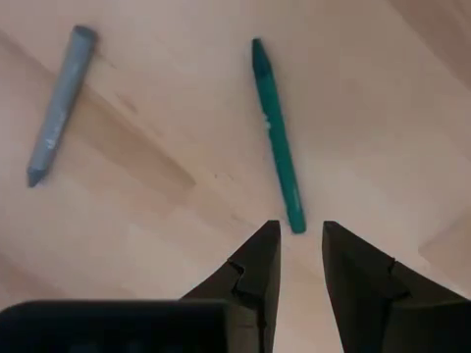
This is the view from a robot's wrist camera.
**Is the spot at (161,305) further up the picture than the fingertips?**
No.

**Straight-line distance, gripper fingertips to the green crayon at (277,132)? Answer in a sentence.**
From the fingertips, the distance to the green crayon at (277,132) comes to 4.7 centimeters.

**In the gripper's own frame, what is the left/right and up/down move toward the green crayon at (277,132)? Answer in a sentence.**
The in-plane displacement from the gripper axis to the green crayon at (277,132) amounts to 0.9 centimeters left and 2.6 centimeters up.

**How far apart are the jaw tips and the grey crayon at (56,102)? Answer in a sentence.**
The Euclidean distance from the gripper fingertips to the grey crayon at (56,102) is 12.7 centimeters.

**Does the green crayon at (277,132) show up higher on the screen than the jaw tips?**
Yes.

